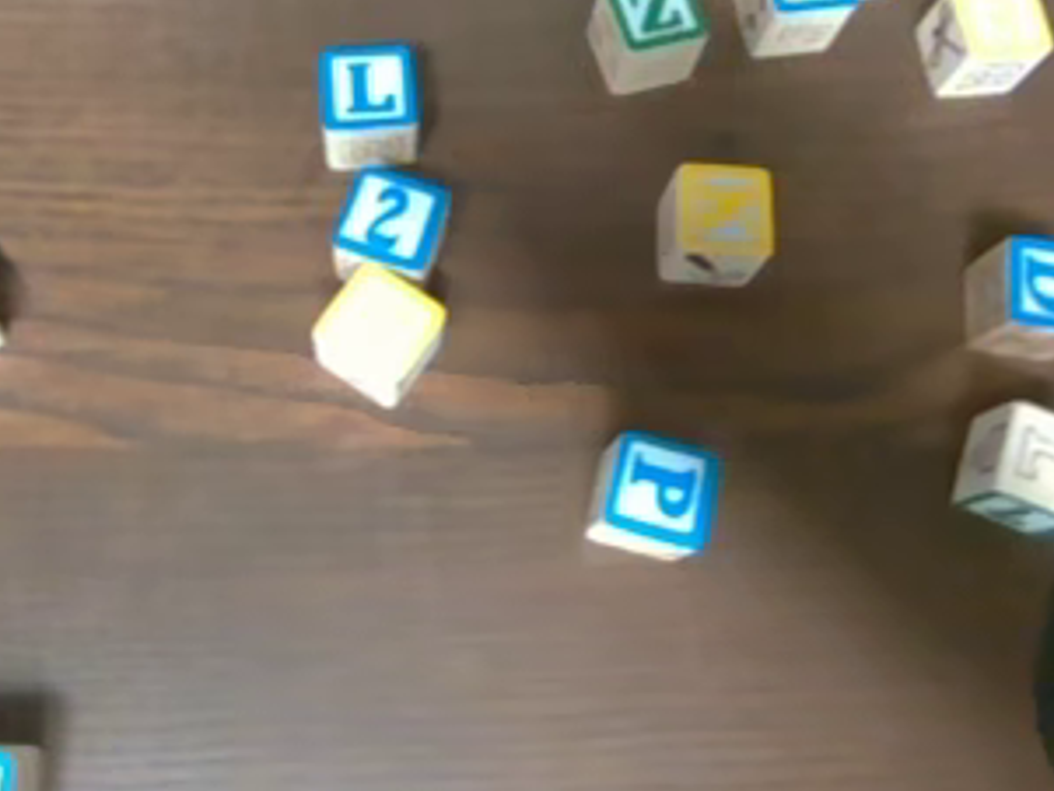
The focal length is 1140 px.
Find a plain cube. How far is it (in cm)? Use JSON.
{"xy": [1031, 467], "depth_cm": 34.1}
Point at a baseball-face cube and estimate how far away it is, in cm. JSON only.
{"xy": [985, 29], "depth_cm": 39.2}
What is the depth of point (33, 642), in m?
0.338
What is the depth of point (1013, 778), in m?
0.341
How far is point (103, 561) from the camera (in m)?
0.347
